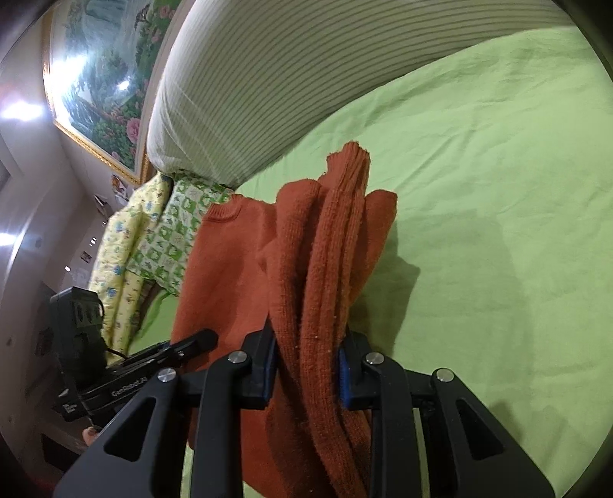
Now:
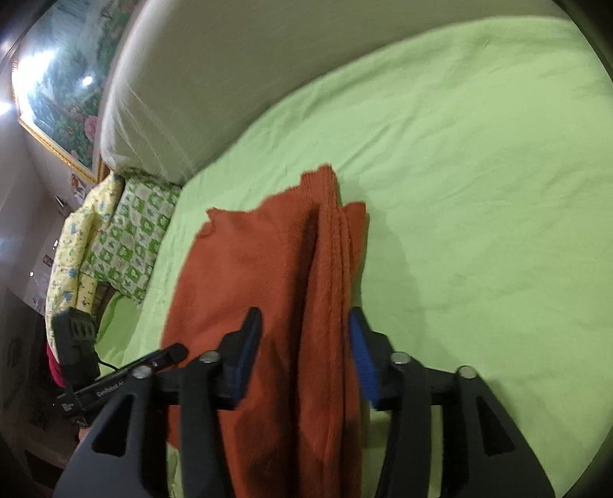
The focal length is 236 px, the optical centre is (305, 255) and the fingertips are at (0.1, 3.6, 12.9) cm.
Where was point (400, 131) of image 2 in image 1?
[463, 143]
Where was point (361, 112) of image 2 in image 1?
[423, 123]
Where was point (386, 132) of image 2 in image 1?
[450, 144]
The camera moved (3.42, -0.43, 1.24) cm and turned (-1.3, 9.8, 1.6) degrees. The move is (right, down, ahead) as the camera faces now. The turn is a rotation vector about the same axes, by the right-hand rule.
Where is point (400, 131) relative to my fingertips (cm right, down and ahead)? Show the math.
Same point in image 1: (463, 143)
Lens distortion: too large to triangulate
Depth: about 18.8 cm
Right of the camera: about 9.1 cm
Down from the camera: about -11.8 cm
From the fingertips = (right, down, depth) - fingertips = (9.1, -11.8, 18.8) - (0.1, 3.6, 12.9) = (9.0, -15.4, 5.9) cm
Is that point where the fingertips would close? no
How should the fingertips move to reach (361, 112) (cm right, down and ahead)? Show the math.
Same point in image 1: (423, 123)
Lens distortion: too large to triangulate
Depth: about 23.6 cm
Right of the camera: about 6.6 cm
Down from the camera: about -16.9 cm
From the fingertips = (right, down, depth) - fingertips = (6.6, -16.9, 23.6) - (0.1, 3.6, 12.9) = (6.5, -20.5, 10.7) cm
Is that point where the fingertips would close? no
